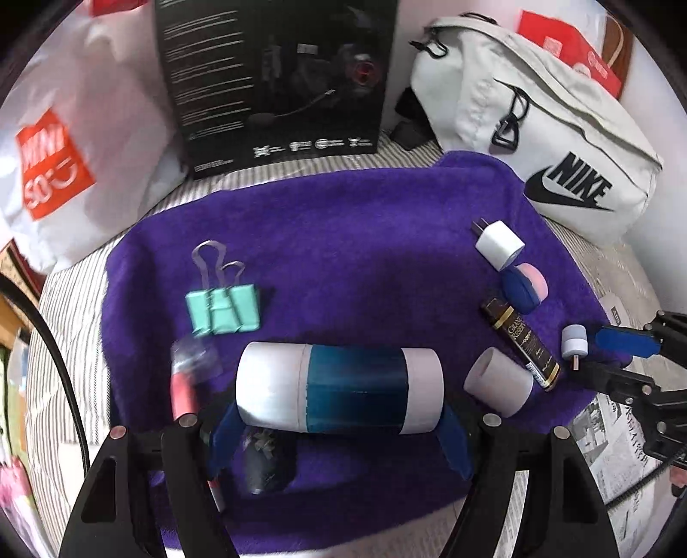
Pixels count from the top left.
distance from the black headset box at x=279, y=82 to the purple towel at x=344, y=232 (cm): 15.5
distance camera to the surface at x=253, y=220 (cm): 17.6
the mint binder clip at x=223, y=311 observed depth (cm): 14.2
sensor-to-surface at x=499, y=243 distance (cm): 16.7
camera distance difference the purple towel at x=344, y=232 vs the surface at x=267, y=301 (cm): 3.0
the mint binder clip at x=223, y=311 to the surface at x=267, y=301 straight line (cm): 2.9
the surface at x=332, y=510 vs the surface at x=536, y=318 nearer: surface at x=332, y=510
